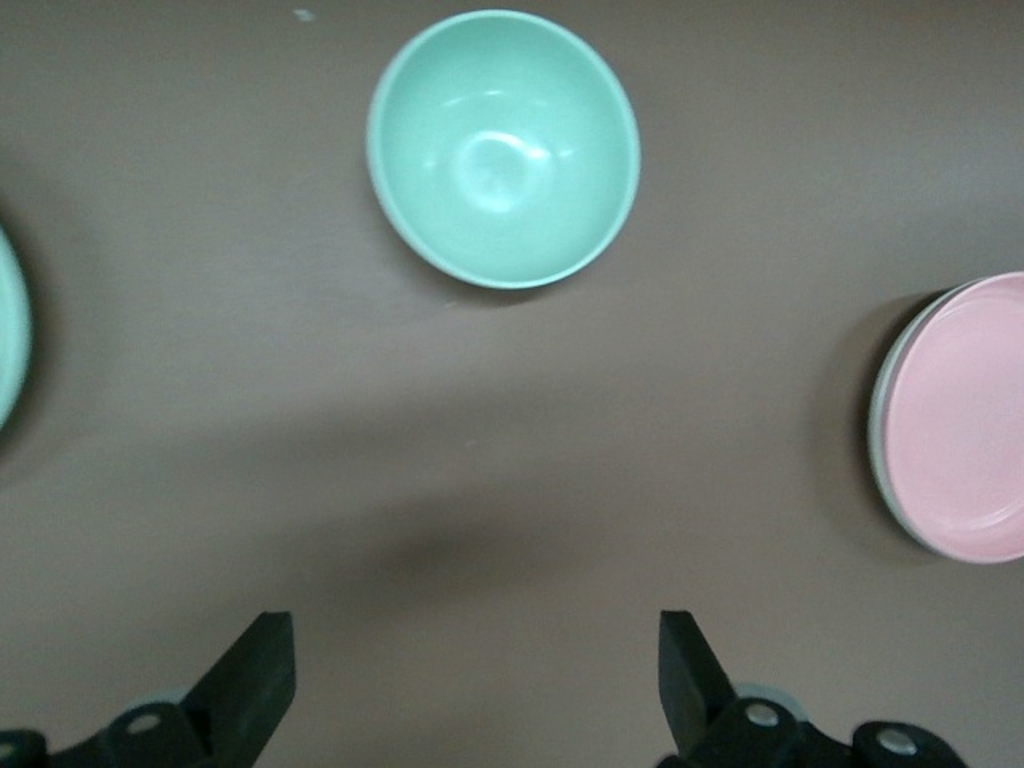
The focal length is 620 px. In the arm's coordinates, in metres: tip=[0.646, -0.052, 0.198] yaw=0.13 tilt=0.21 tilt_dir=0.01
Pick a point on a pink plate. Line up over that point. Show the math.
Pink plate: at (967, 421)
Spot straight below the gripper: (428, 459)
Offset right in the image ≈ 0.376 m
Offset up in the image ≈ 0.003 m
Image right, in the arm's axes = (cos(yaw), sin(yaw)) = (cos(0.13), sin(0.13)) = (0.992, 0.130)
Image up, in the arm's axes = (-sin(yaw), cos(yaw)) = (-0.130, 0.992)
Move = offset right · image right + offset up · image up = 0.376 · (0.992, 0.130) + 0.003 · (-0.130, 0.992) = (0.373, 0.052) m
New position = tip + move = (0.646, -0.052) + (0.373, 0.052) = (1.019, 0.000) m
Distance to move = √(0.373² + 0.052²) = 0.377 m
Lined up before moving (within 0.02 m)? 0.377 ≥ 0.02, so no
